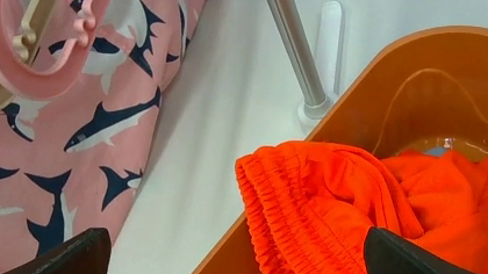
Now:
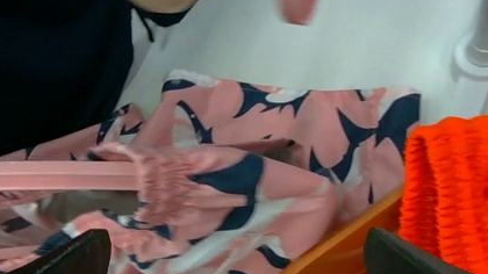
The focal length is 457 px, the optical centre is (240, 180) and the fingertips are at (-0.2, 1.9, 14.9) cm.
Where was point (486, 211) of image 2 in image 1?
[308, 208]
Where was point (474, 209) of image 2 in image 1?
[295, 207]
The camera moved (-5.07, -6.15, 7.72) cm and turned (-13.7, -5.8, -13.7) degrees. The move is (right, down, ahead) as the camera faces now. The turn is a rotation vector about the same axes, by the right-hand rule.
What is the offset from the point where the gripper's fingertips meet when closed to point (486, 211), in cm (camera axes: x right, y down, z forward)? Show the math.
Same point in image 1: (308, 208)
Lens distortion: small
With the camera's turn undone = (308, 208) rotated by (13.7, 5.8, 13.7) degrees = (361, 120)
Shift in x = 361 − 486 = -125 px
Pixels from centre = 361 − 240 = 121 px
Depth = (focal length × move right − pixels from centre × move ahead) ÷ shift = (457 × (-5.07) − 121 × 7.72) ÷ (-125) = (-2316.99 − 934.12) ÷ (-125) = -3251.11 ÷ (-125) = 26.0 cm
Right of the camera = (x − centre x) × depth ÷ focal length = (486 − 240) × 26.0 ÷ 457 = 14.0 cm
Down from the camera = (y − centre y) × depth ÷ focal length = (211 − 180) × 26.0 ÷ 457 = 1.8 cm
Offset = (right, down, depth) − fingertips = (14.0, 1.8, 26.0) − (-0.2, 1.9, 14.9) = (14.2, -0.1, 11.1) cm
Between the fingers? no
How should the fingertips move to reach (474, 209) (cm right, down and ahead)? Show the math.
Same point in image 1: (295, 207)
Lens distortion: small
With the camera's turn undone = (295, 207) rotated by (13.7, 5.8, 13.7) degrees = (348, 116)
Shift in x = 348 − 474 = -126 px
Pixels from centre = 348 − 240 = 108 px
Depth = (focal length × move right − pixels from centre × move ahead) ÷ shift = (457 × (-5.07) − 108 × 7.72) ÷ (-126) = (-2316.99 − 833.76) ÷ (-126) = -3150.75 ÷ (-126) = 25.0 cm
Right of the camera = (x − centre x) × depth ÷ focal length = (474 − 240) × 25.0 ÷ 457 = 12.8 cm
Down from the camera = (y − centre y) × depth ÷ focal length = (209 − 180) × 25.0 ÷ 457 = 1.6 cm
Offset = (right, down, depth) − fingertips = (12.8, 1.6, 25.0) − (-0.2, 1.9, 14.9) = (13.0, -0.3, 10.1) cm
Between the fingers? no
